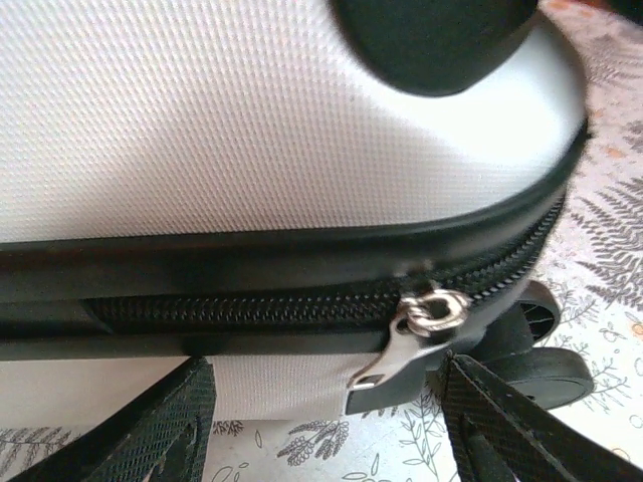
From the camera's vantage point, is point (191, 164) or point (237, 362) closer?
point (191, 164)

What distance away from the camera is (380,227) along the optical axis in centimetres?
6.6

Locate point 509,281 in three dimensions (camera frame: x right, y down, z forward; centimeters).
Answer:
(3.8, 0.8, 7.9)

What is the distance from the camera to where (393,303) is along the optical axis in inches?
2.88

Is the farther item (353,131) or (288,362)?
(288,362)

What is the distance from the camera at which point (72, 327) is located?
0.079 metres

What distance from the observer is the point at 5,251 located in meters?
0.064

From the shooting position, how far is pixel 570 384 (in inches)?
5.95

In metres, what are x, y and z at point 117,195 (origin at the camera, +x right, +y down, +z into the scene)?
(-0.032, -0.007, 0.061)

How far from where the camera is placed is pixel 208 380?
92 mm

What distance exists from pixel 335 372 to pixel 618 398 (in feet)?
0.565

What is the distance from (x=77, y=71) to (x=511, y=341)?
15.9 centimetres

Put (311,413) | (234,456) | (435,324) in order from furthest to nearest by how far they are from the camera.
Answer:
(234,456), (311,413), (435,324)

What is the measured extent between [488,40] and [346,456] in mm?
169

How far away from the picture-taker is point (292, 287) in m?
0.070

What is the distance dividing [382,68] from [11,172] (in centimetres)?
5.6

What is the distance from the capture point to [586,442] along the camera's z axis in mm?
55

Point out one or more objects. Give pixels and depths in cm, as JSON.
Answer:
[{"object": "silver metal zip puller", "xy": [401, 347], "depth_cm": 8.5}, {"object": "black zip", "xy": [250, 307], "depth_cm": 7.5}]
